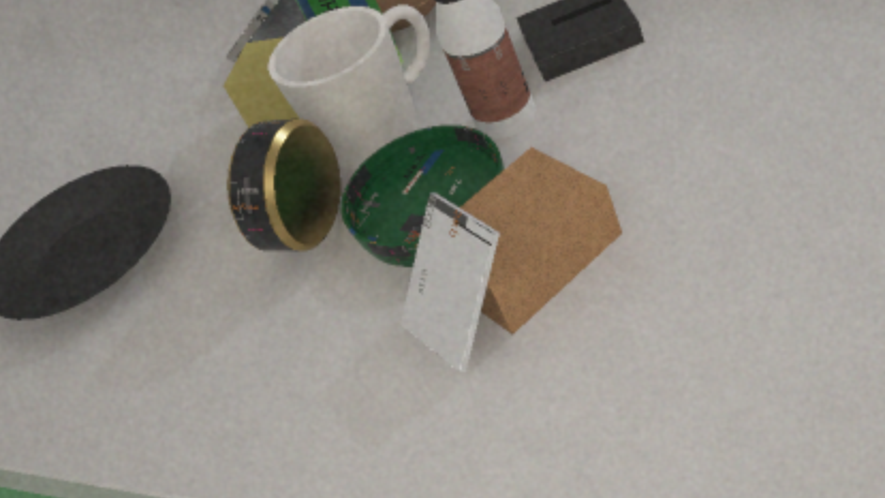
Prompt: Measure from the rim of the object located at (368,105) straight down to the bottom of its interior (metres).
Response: 0.078

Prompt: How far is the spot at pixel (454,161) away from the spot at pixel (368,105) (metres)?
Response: 0.068

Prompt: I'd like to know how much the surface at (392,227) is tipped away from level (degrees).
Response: 0

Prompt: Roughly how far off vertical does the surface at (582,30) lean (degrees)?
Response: 90

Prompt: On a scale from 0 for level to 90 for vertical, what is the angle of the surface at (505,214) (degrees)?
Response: 0

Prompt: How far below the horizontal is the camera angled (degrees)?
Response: 42

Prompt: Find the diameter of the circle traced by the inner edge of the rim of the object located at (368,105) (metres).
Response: 0.077

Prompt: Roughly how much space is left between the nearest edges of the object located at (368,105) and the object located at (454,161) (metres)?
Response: 0.013

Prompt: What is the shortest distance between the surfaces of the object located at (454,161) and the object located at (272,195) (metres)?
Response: 0.012

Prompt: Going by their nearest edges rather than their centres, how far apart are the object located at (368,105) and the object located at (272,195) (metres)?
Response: 0.011

